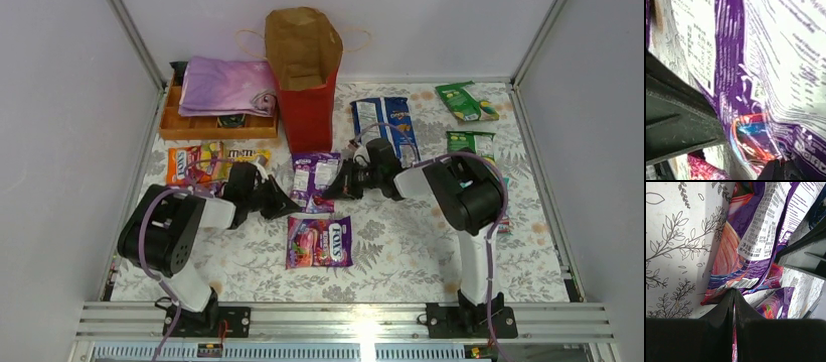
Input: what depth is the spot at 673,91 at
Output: The distance from the camera to the spot at 673,91 is 213 millimeters.
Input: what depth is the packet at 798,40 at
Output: The distance from the camera to the packet at 798,40 is 96 millimeters.
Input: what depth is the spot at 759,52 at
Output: The distance from the camera to the spot at 759,52 is 118 millimeters.
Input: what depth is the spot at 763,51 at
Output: The distance from the camera to the spot at 763,51 is 115 millimeters.
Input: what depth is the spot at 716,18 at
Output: The distance from the camera to the spot at 716,18 is 138 millimeters.
